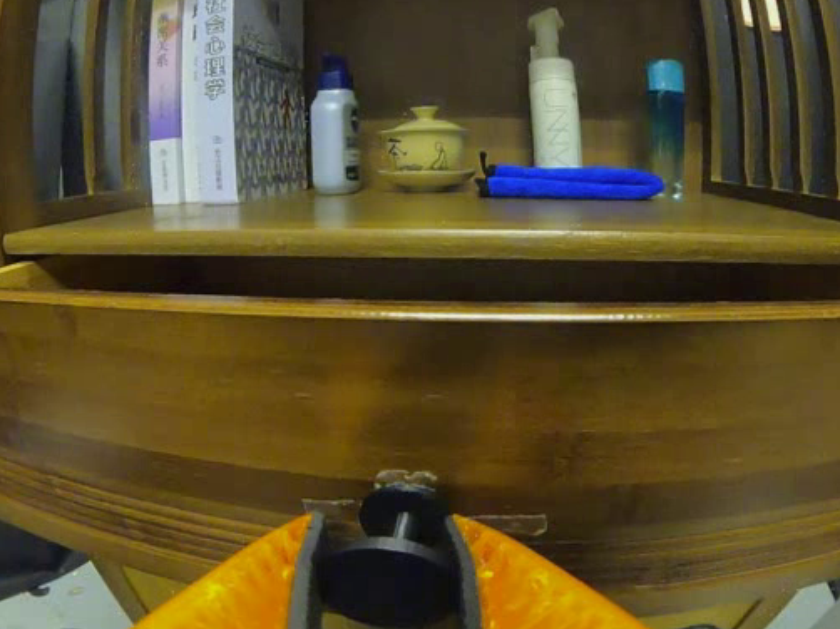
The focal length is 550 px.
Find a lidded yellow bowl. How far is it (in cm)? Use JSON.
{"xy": [422, 151], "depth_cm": 44.2}
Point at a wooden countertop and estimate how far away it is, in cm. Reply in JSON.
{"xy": [469, 228], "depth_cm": 24.2}
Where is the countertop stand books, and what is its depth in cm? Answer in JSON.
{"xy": [218, 77], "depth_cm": 37.9}
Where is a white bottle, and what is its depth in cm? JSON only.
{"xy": [335, 127], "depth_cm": 44.5}
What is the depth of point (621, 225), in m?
0.244
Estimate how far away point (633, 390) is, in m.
0.140
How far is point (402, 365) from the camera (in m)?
0.149
